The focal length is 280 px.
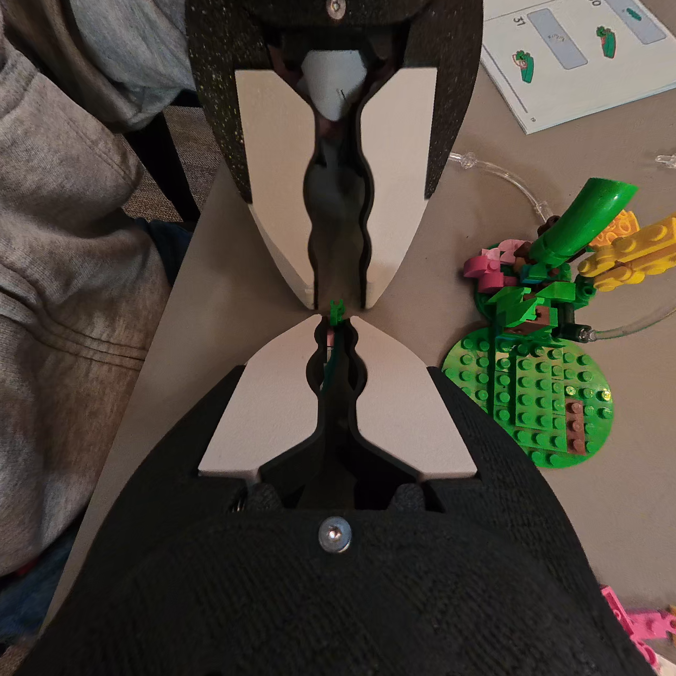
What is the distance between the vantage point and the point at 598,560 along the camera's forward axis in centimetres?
12.2

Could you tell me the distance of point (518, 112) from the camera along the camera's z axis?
0.179 m

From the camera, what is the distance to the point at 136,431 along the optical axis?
0.137 m

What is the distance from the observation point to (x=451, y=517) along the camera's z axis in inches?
2.20

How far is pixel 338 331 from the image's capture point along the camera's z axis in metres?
0.146

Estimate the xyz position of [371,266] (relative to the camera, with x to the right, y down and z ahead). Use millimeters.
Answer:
(15, -32, 127)

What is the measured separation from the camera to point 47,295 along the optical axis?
13.4 cm

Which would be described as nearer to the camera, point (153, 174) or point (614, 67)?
point (614, 67)

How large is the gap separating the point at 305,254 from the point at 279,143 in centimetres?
4.0

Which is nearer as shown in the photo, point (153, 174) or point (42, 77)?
point (42, 77)

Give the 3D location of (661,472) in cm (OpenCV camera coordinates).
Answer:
(14.7, 6.1, 12.9)

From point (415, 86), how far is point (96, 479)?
0.263m

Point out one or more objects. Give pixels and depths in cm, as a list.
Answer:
- instruction booklet (585, 55): 18.9 cm

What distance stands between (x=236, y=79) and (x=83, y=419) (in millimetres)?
204

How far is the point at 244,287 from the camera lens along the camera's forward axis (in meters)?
0.155

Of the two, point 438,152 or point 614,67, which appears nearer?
point 438,152

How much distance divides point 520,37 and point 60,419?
0.387 metres

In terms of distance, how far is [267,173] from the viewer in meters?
0.108
